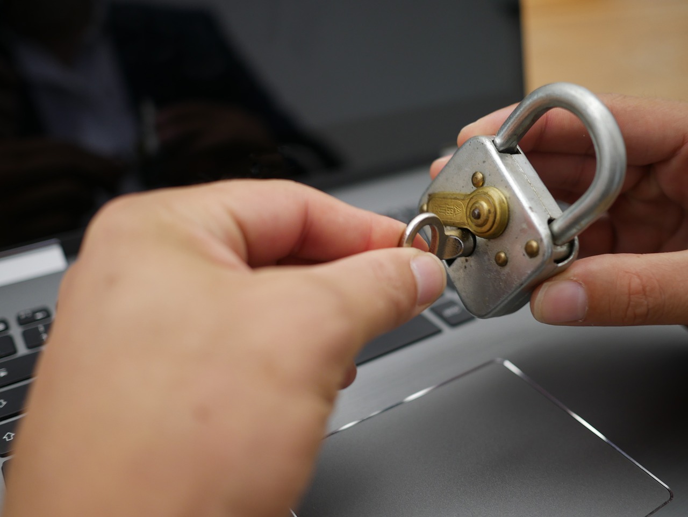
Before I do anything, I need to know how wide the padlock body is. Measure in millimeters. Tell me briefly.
It's about 48 mm across.
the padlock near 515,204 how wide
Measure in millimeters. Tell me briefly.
It's about 42 mm across.
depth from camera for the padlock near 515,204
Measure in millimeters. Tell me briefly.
I'd say 196 mm.
